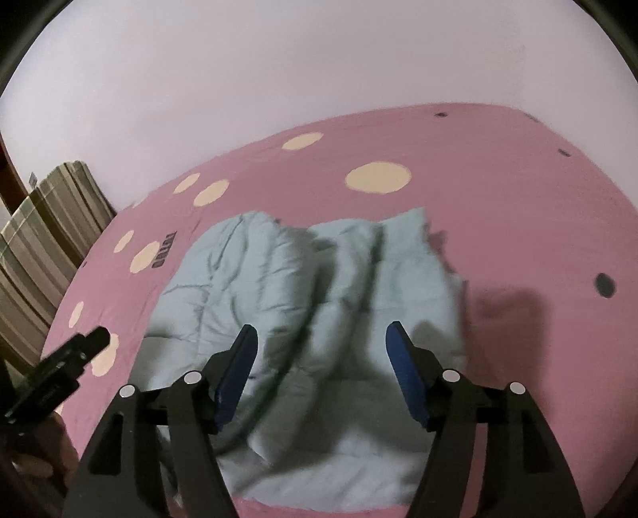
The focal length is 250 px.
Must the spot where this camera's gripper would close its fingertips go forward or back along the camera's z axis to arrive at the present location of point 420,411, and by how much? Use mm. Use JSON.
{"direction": "back", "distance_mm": 59}

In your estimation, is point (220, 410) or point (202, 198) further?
point (202, 198)

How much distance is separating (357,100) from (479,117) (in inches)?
14.62

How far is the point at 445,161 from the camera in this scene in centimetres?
37.8

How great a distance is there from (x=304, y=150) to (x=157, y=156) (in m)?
0.667

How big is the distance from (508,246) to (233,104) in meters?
0.830

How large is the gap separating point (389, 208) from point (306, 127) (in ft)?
1.673

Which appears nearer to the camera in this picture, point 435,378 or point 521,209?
point 435,378

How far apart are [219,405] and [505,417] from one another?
0.094 meters

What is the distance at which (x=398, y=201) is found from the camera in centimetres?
33.7

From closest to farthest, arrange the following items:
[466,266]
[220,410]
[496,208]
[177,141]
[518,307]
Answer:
[220,410] < [518,307] < [466,266] < [496,208] < [177,141]

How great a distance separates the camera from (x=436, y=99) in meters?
0.595

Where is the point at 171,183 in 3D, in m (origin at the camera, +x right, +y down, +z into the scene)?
(-0.586, -0.329, 0.786)

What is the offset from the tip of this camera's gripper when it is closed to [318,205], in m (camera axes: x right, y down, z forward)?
(-0.008, -0.137, 0.252)

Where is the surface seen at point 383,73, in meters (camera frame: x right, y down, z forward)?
(0.182, -0.590, 0.556)

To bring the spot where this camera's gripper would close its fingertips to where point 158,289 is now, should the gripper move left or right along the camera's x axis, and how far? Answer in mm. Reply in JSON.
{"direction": "left", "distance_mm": 299}

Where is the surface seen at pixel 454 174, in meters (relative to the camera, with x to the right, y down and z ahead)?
(0.217, -0.156, 0.346)

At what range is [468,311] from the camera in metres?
0.203

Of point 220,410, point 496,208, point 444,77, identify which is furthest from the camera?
point 444,77

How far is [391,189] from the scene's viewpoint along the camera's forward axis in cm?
35.9

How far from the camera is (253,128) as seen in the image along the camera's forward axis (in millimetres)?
706

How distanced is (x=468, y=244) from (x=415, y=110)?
0.551m

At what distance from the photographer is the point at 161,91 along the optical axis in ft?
1.806

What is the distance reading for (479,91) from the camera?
53.6cm

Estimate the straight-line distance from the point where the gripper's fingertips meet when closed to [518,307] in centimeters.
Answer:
20.0

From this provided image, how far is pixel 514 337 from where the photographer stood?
0.557 ft

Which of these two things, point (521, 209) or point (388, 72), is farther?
point (388, 72)
